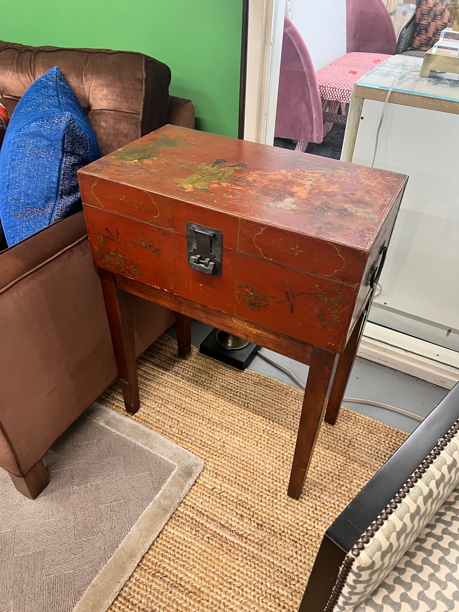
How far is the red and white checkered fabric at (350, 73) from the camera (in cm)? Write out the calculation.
Edges: (321, 98), (392, 56)
Physical size ≈ 23.1 cm
Size in the image = √((392 − 321)² + (98 − 56)²) = 82 px
Focal length ≈ 440 px
Distance = focal length × physical size / size in the image = 440 × 23.1 / 82 = 124.0 cm
